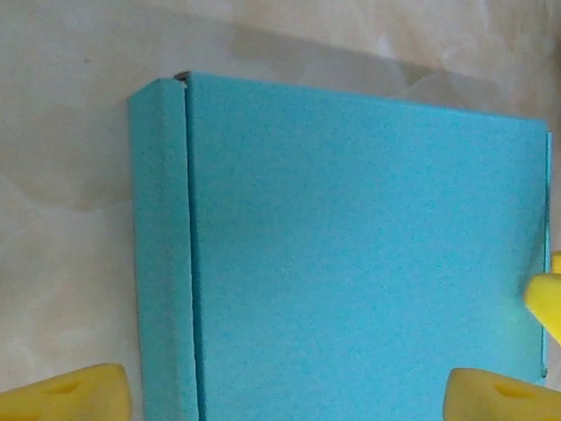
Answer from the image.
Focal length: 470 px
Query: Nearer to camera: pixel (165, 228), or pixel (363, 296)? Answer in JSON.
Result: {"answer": "pixel (165, 228)"}
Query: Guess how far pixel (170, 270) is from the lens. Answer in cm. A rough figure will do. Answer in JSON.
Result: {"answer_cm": 11}
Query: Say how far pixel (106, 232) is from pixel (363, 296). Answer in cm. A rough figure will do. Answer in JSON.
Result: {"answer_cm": 8}
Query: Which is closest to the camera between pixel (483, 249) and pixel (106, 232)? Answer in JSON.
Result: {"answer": "pixel (106, 232)"}
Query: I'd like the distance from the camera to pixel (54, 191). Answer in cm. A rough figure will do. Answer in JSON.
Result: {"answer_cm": 12}
